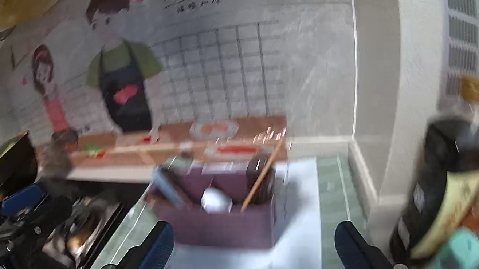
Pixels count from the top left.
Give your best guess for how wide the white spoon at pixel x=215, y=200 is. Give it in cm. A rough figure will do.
About 5cm.

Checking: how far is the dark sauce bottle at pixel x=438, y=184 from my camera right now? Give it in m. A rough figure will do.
0.17m, roughly.

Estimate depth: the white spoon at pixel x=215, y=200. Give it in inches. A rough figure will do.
Maybe 12in.

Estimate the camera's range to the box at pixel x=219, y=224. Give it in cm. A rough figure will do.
It's 30cm away.

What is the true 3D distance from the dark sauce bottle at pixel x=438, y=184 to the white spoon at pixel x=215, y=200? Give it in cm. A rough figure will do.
Close to 28cm.

